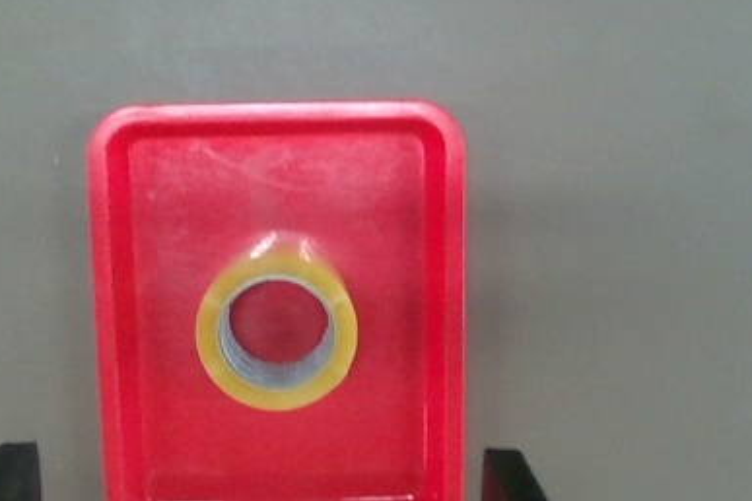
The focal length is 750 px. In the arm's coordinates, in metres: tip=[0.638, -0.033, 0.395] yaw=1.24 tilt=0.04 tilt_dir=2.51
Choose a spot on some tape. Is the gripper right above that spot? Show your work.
Tape: at (267, 385)
Spot straight below the gripper: (292, 231)
Gap right in the image ≈ -0.020 m
Gap up in the image ≈ -0.103 m
Image right, in the arm's axes = (cos(yaw), sin(yaw)) = (cos(1.24), sin(1.24)) = (0.325, 0.946)
Image up, in the arm's axes = (-sin(yaw), cos(yaw)) = (-0.946, 0.325)
Move = gap right · image right + gap up · image up = -0.020 · (0.325, 0.946) + (-0.103) · (-0.946, 0.325) = (0.091, -0.052) m
Goal = tip + move = (0.638, -0.033) + (0.091, -0.052) = (0.729, -0.085) m
Distance to move = √(0.091² + (-0.052)²) = 0.105 m
Lined up (within 0.02 m)? 0.105 ≥ 0.02, so no
